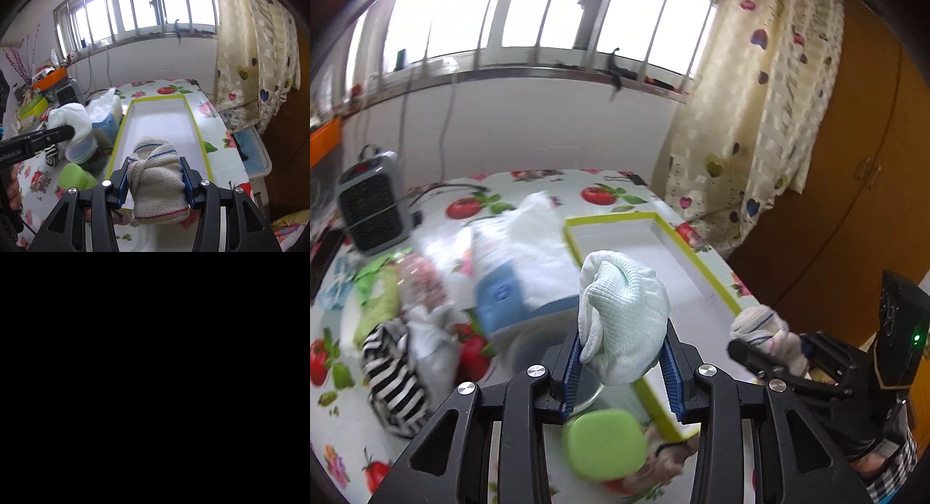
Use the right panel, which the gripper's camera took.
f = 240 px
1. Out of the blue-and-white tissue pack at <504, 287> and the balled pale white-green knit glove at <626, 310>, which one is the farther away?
blue-and-white tissue pack
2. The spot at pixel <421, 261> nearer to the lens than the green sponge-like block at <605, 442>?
no
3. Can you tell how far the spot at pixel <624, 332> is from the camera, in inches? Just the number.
3.5
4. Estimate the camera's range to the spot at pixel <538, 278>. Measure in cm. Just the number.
17.9
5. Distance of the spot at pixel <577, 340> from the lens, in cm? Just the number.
9.5
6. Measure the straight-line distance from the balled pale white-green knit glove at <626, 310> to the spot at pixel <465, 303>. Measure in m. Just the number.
0.209
